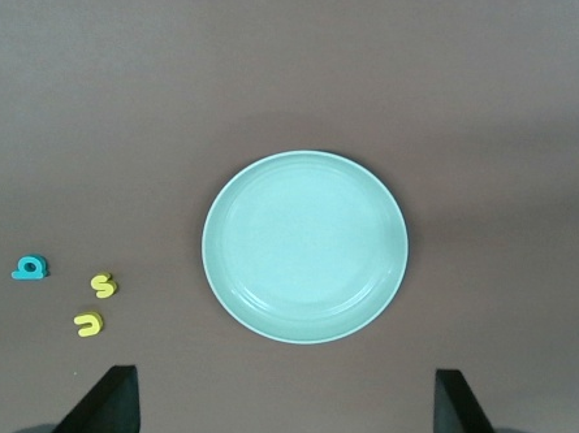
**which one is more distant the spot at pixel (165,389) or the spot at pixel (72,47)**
spot at pixel (165,389)

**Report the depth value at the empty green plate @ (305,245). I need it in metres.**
0.51

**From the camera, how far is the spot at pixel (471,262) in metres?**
0.51

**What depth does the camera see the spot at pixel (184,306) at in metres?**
0.54

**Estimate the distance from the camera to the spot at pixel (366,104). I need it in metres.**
0.47

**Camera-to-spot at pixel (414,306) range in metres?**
0.53

